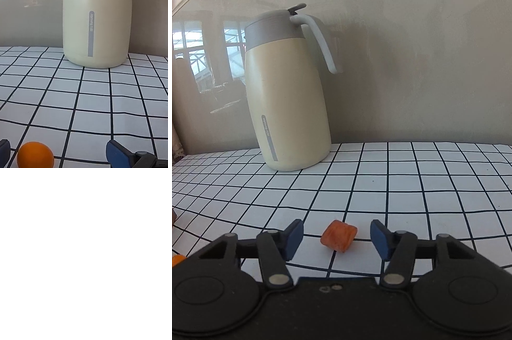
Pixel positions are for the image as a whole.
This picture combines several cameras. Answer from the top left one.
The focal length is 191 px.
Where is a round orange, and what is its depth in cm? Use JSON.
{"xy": [35, 160], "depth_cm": 14.2}
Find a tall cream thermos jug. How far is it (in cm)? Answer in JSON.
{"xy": [97, 5], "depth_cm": 27.8}
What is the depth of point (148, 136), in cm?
19.3
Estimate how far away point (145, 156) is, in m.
0.091
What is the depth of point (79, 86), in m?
0.286
